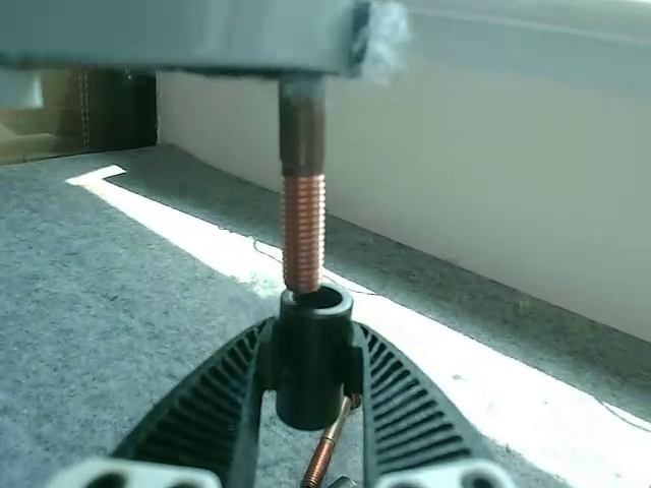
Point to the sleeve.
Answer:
[314,386]

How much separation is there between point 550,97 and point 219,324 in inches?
13.50

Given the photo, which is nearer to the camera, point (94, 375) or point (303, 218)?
point (303, 218)

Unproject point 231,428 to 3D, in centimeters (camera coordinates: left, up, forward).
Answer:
(2.0, -3.5, 8.6)

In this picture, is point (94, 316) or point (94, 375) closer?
point (94, 375)

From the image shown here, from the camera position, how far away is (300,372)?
117mm

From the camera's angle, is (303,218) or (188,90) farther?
(188,90)

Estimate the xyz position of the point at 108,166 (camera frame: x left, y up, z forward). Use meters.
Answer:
(0.313, 0.108, 0.629)

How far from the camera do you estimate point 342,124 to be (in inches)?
21.25

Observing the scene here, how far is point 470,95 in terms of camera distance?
0.445 meters

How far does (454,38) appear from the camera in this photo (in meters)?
0.437

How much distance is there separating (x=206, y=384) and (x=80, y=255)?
14.98 inches

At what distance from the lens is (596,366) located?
0.376 m

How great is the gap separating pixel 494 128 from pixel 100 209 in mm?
424

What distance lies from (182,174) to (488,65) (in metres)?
0.420

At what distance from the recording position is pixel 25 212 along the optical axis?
1.558 ft

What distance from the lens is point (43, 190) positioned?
0.530m

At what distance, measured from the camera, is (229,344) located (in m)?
0.113
